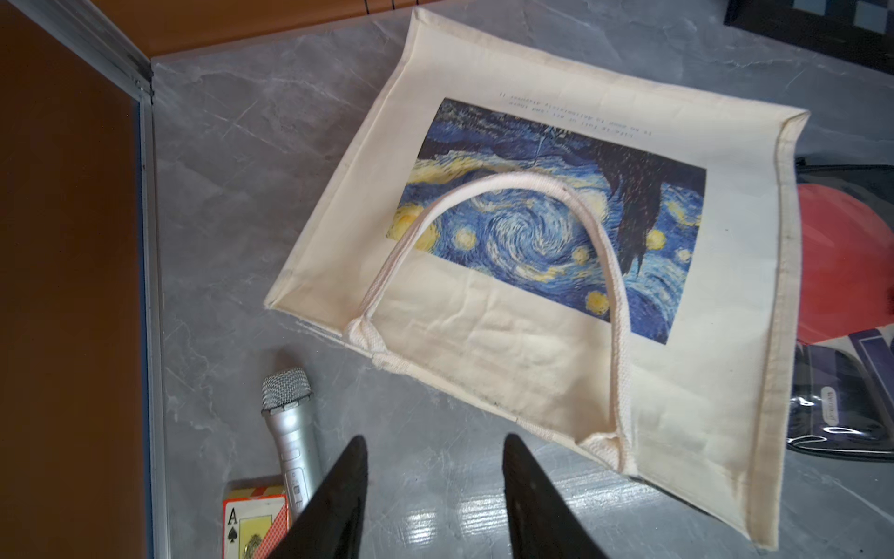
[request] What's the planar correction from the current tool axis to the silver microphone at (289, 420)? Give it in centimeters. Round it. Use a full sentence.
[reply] Aligning the claw with the silver microphone at (289, 420) in the gripper's own frame takes 14 cm to the left and 16 cm down.
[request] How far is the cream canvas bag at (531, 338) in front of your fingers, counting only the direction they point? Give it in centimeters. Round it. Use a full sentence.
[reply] Measured along the approach axis, the fingertips are short of the cream canvas bag at (531, 338) by 12 cm.
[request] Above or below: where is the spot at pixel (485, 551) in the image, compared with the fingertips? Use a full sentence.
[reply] The spot at pixel (485, 551) appears below the fingertips in the image.
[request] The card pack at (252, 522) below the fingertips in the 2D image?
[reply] Yes.
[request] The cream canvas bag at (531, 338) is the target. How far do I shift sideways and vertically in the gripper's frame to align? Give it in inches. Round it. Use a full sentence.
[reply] In the end effector's frame, pointing the fingers straight at the cream canvas bag at (531, 338) calls for a shift of 3 in to the right and 2 in down.
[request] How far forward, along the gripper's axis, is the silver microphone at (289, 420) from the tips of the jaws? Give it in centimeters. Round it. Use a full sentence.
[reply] Along the gripper's pointing direction, the silver microphone at (289, 420) lies ahead of the fingertips by 15 cm.
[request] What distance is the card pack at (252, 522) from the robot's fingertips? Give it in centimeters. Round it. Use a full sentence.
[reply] The distance from the fingertips to the card pack at (252, 522) is 33 cm.
